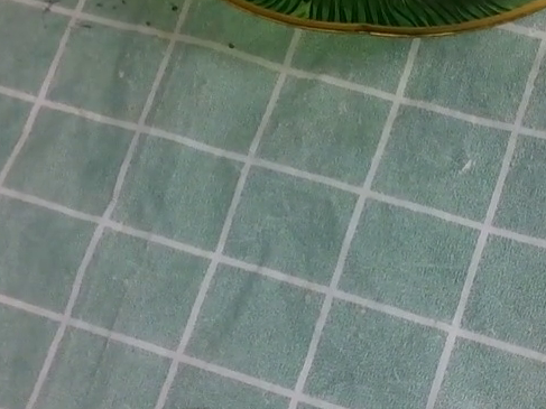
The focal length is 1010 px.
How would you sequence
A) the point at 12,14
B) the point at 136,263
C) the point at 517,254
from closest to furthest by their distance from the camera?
the point at 517,254 < the point at 136,263 < the point at 12,14

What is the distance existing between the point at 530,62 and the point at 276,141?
10.5 centimetres

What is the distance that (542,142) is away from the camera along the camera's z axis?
1.239 feet

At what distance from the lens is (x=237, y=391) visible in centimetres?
38.1

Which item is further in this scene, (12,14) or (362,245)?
(12,14)

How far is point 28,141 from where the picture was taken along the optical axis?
0.434 meters

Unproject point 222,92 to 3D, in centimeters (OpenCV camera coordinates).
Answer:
(-2.0, -4.5, 41.6)

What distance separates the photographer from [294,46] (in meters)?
0.415

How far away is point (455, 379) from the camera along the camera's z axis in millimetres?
362

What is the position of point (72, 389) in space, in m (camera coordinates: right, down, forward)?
(-0.076, 0.071, 0.398)

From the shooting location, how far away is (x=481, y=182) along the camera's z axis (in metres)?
0.380

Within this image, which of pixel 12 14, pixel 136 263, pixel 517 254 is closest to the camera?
pixel 517 254

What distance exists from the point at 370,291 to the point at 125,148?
0.118 metres

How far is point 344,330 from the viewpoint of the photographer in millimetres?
377

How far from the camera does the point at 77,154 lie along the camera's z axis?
0.426 meters

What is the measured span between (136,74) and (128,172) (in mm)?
42

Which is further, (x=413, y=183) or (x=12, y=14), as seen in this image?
(x=12, y=14)

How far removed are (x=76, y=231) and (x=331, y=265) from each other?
0.343 feet

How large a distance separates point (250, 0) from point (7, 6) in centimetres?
12.1

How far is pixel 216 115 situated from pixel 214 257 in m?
0.058

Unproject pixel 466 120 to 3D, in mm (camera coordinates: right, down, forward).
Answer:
(75, -33, 389)

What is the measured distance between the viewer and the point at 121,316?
1.316 ft

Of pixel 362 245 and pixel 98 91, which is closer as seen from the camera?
pixel 362 245
